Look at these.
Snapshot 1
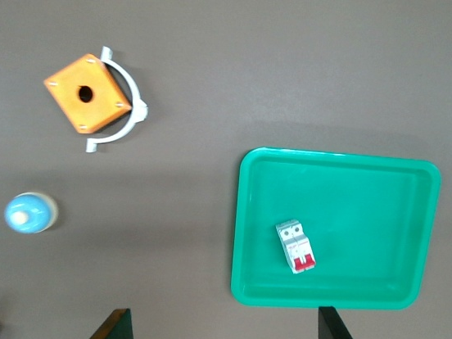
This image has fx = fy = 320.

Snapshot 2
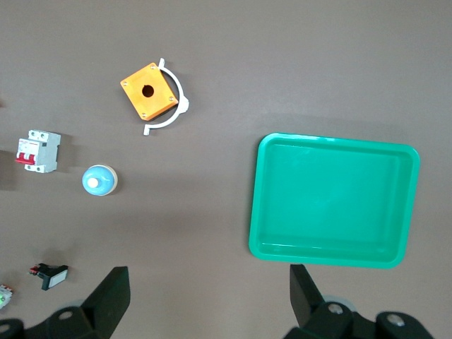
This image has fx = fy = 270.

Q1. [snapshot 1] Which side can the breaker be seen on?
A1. Right.

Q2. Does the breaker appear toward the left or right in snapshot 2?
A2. Left.

